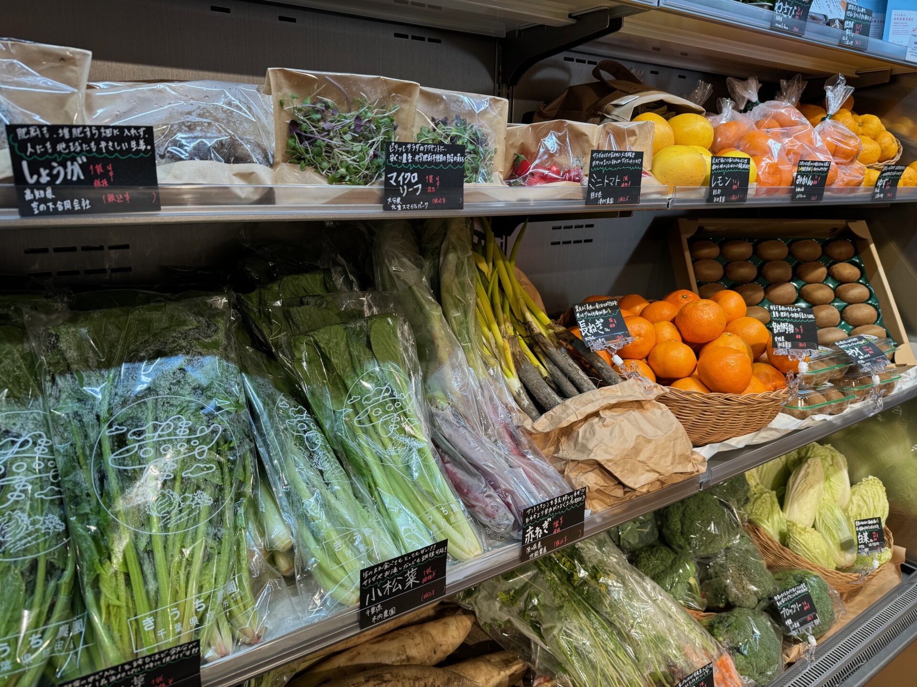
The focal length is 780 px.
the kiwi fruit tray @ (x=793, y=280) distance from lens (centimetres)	157
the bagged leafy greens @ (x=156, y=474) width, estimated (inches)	7
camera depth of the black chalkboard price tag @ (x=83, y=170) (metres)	0.66
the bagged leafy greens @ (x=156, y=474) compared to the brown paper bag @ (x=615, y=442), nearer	bagged leafy greens
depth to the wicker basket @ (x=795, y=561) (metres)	1.39
